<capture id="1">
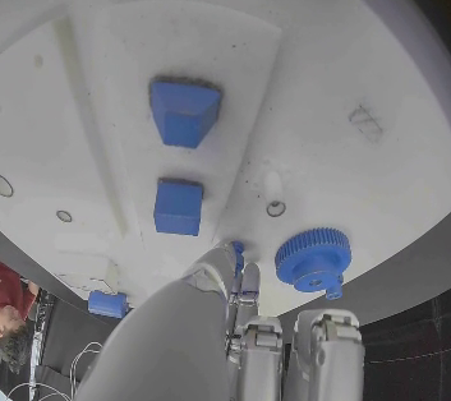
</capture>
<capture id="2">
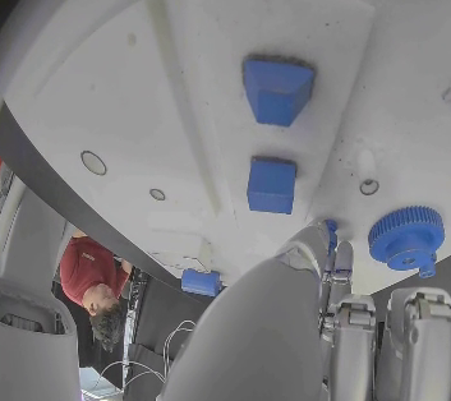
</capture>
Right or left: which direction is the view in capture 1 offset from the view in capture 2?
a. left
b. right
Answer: b.
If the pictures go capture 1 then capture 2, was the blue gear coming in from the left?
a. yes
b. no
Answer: a.
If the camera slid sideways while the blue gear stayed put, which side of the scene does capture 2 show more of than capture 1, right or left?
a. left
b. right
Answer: a.
